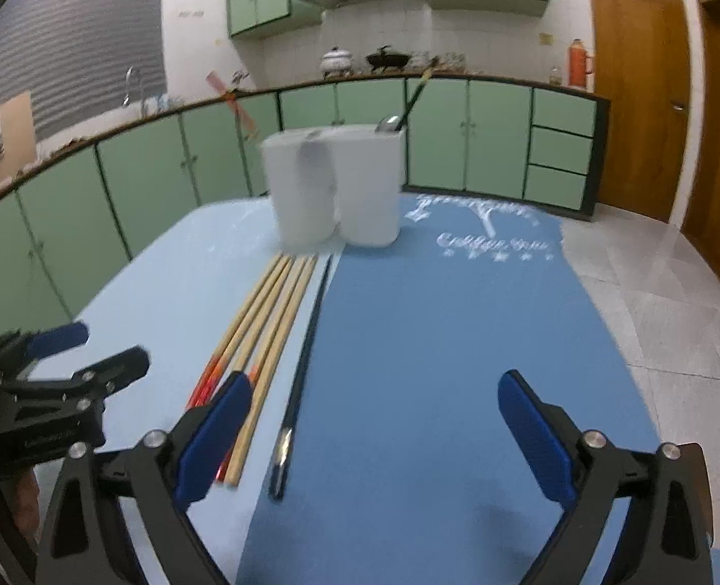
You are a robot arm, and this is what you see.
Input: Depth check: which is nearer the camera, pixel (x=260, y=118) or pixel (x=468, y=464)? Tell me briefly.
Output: Pixel (x=468, y=464), it seems.
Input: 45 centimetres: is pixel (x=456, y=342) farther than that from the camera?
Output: No
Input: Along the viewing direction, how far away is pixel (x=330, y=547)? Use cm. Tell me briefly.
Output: I'd estimate 11 centimetres.
